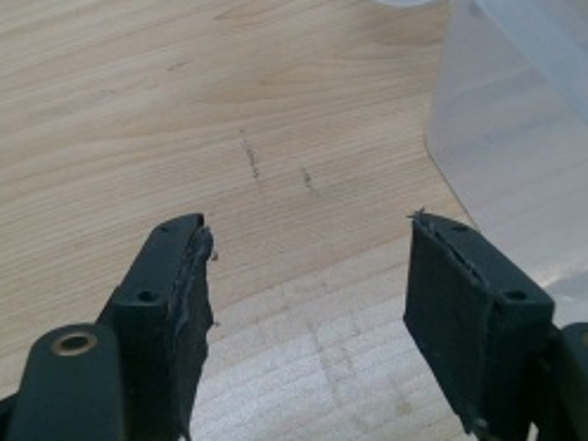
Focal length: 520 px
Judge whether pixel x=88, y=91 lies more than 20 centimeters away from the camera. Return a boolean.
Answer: true
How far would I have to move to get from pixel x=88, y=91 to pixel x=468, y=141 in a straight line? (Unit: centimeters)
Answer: ~19.0 centimeters
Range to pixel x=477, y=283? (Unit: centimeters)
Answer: ~7.9 centimeters
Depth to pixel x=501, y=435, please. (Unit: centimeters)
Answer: ~8.0 centimeters
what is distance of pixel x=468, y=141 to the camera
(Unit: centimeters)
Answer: ~20.5 centimeters
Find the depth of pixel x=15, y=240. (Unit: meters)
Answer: ~0.227 meters
